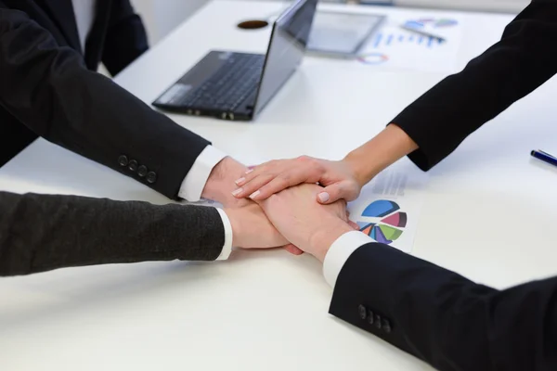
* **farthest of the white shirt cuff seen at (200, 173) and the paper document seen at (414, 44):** The paper document
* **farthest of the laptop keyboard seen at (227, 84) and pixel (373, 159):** The laptop keyboard seen at (227, 84)
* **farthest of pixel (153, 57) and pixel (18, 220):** Pixel (153, 57)
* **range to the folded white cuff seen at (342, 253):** 1.4m
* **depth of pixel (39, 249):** 1.4m
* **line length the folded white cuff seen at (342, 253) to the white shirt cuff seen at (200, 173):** 0.3m
